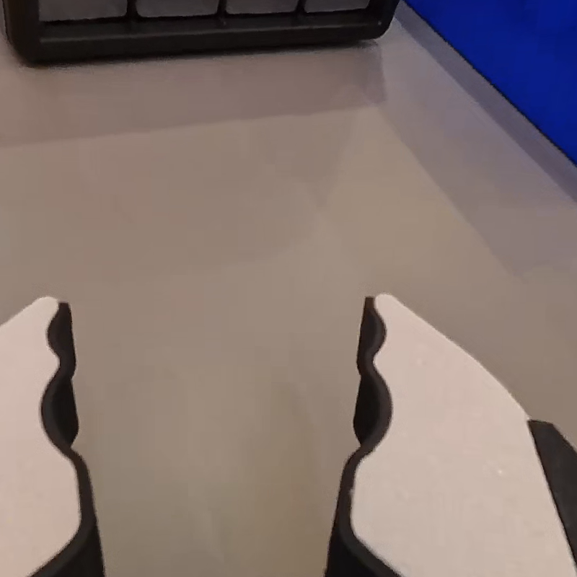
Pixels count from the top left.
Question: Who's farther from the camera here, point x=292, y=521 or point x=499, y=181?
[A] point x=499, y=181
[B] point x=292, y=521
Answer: A

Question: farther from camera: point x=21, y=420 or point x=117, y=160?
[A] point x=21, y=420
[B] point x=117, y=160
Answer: B

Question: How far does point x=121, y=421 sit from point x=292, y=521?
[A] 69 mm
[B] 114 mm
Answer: A

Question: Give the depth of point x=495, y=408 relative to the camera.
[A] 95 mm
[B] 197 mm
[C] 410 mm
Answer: A

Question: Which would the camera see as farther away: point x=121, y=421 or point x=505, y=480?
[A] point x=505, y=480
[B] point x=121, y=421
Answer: B

